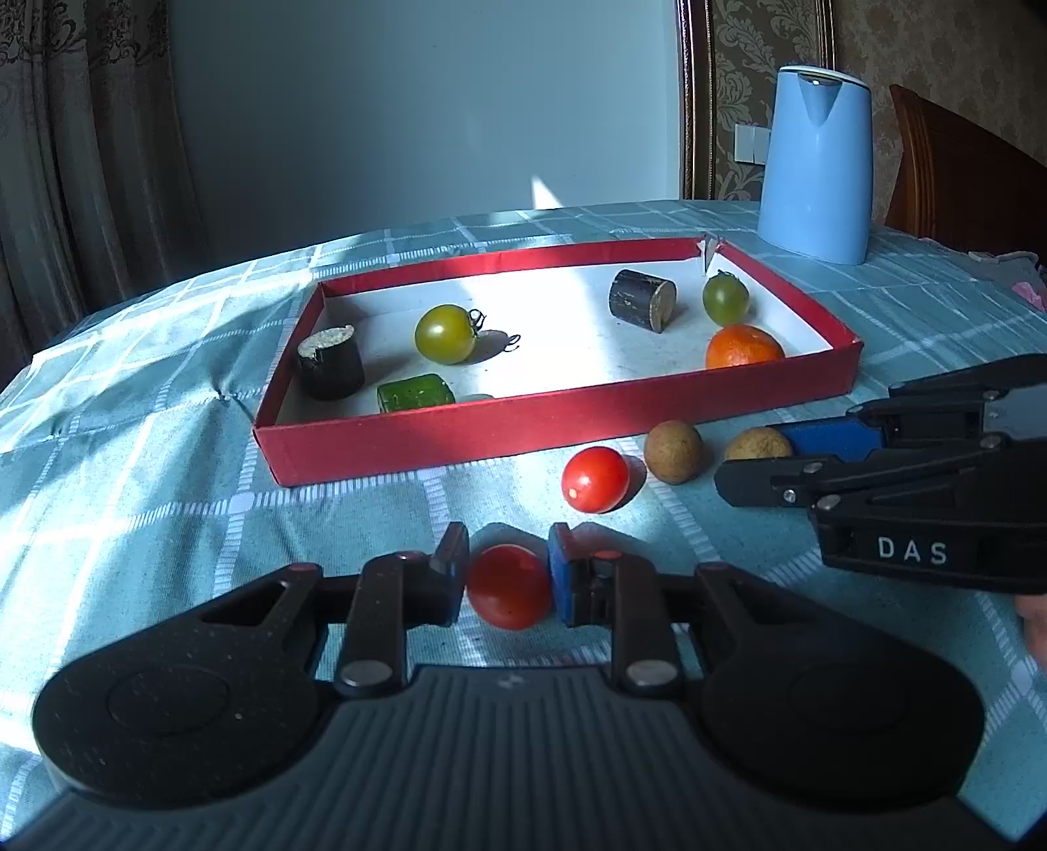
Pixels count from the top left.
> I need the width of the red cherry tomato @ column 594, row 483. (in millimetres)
26 millimeters
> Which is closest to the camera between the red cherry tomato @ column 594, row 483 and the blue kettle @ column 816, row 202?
the red cherry tomato
